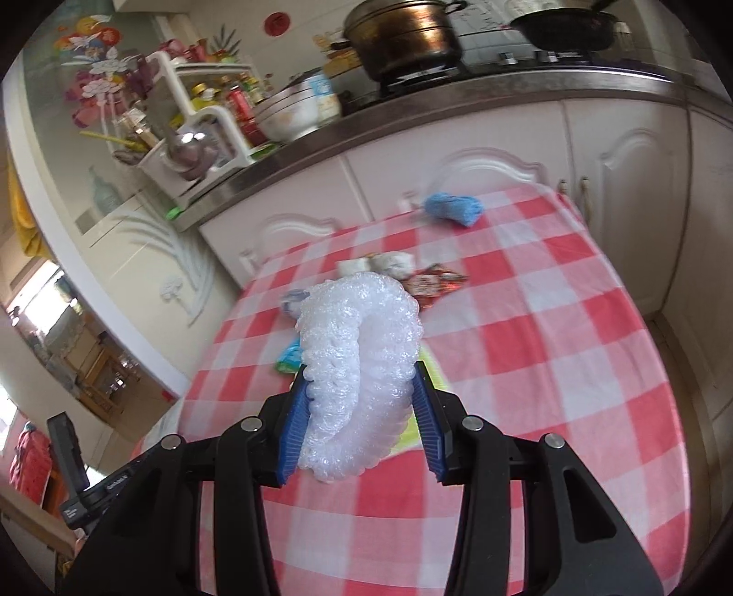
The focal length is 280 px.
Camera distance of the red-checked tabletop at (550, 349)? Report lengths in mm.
It's 202 mm away.
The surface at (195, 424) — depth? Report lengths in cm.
Roughly 31.3 cm.
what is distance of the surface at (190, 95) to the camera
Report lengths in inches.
Estimated at 15.7 in.
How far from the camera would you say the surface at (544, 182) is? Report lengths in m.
It's roughly 0.404 m from the lens.
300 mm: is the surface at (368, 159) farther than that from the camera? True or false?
true
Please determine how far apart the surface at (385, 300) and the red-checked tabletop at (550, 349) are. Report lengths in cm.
Around 18.0 cm.
